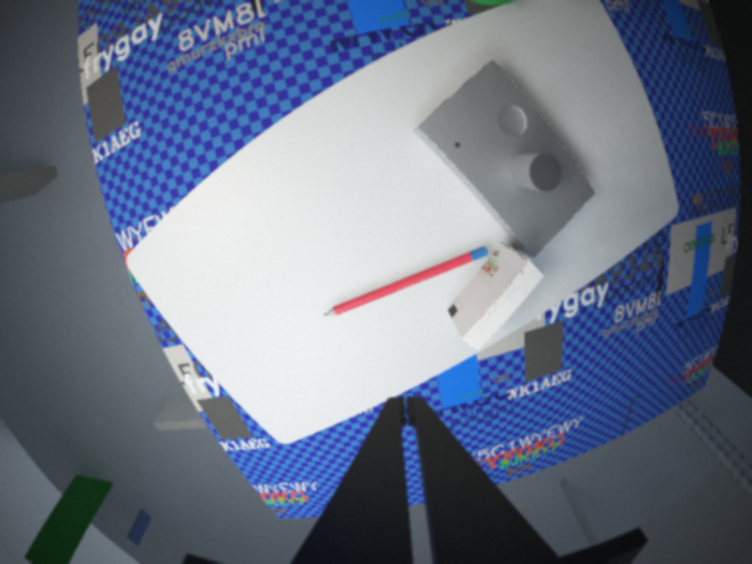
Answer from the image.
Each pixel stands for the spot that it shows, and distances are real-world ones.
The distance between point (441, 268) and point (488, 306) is 5.3 centimetres.
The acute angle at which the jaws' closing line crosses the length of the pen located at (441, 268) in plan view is 22°.
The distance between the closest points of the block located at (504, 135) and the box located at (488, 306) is 0.5 centimetres.
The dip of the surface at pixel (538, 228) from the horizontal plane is 0°.
